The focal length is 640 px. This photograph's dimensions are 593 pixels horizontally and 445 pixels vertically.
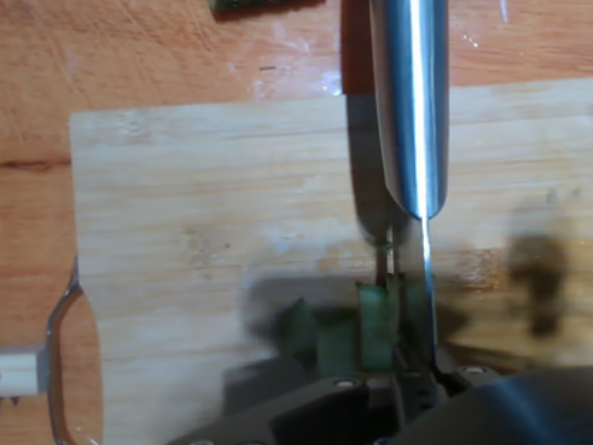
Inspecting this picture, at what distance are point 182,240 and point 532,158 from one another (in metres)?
0.161

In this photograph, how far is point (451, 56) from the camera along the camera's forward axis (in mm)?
301

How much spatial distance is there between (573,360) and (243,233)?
0.519 feet

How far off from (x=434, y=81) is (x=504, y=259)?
121 millimetres

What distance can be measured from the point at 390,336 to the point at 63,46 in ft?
0.667

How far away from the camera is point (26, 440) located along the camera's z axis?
0.311 m

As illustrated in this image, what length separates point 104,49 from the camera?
307 mm

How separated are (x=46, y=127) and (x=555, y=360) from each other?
0.259m

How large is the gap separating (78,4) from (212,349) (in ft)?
0.569

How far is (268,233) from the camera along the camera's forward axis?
0.289m

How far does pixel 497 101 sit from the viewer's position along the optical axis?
28.6cm

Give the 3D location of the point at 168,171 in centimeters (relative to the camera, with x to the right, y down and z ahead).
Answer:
(-5.8, -2.3, 29.0)

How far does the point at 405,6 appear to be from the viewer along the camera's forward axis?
7.56 inches

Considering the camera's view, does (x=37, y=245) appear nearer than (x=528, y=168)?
No

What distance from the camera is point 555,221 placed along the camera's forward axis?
286 millimetres

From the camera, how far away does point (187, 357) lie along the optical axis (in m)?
0.292

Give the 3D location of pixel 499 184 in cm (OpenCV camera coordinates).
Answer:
(9.1, -1.7, 28.6)

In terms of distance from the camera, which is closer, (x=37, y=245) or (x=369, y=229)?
(x=369, y=229)

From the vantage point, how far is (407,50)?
0.193 m

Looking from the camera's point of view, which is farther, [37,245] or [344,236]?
[37,245]

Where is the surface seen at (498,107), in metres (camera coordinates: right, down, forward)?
(0.091, -0.052, 0.286)
